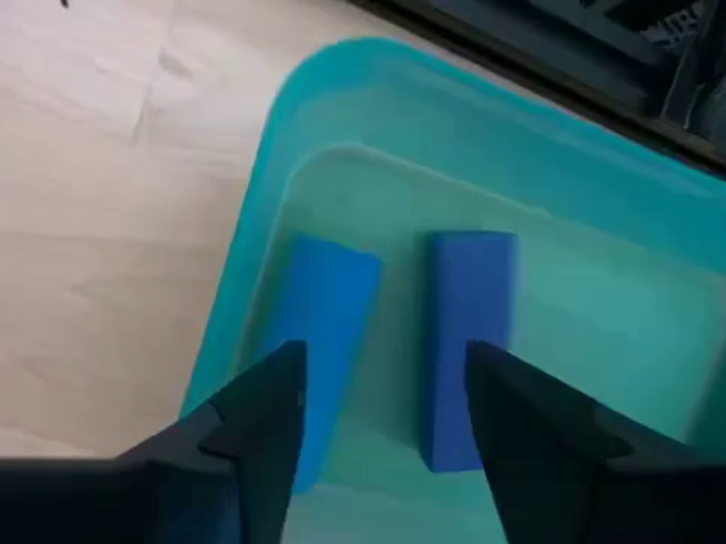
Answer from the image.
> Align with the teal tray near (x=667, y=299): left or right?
Pretty sure it's right.
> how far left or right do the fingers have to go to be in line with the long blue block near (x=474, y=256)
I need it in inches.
1.2 inches right to line up with the long blue block near (x=474, y=256).
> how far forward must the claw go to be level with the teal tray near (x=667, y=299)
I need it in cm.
6.6 centimetres ahead.
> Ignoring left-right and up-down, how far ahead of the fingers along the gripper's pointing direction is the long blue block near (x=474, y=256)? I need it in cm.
Approximately 4.5 centimetres.
